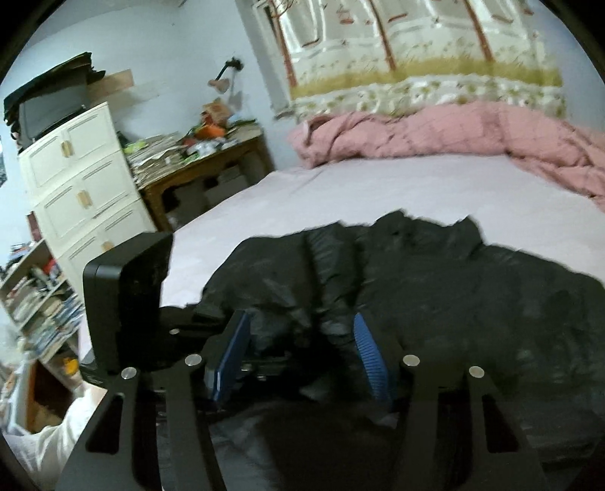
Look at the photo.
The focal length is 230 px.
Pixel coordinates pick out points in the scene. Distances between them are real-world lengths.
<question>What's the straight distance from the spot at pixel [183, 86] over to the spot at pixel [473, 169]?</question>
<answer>208 centimeters</answer>
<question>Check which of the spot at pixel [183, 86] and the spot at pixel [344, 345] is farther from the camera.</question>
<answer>the spot at pixel [183, 86]</answer>
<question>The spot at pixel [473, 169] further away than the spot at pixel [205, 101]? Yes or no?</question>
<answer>no</answer>
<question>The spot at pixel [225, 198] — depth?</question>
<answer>169 centimeters</answer>
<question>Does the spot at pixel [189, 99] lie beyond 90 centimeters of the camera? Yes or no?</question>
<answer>yes</answer>
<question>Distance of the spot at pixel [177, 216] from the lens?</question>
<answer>140 centimeters</answer>
